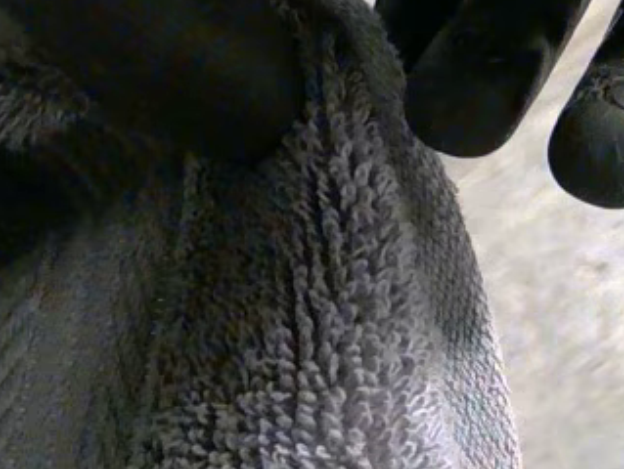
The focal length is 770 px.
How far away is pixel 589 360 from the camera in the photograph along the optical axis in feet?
2.156

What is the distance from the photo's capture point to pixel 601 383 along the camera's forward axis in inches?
25.64

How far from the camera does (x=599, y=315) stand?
0.667 m

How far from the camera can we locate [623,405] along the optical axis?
64.4cm

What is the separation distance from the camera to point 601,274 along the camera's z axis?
0.677m

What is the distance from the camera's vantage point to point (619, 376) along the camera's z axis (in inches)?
25.55

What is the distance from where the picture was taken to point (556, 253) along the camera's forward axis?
68.9 cm

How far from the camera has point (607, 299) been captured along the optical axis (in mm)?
670
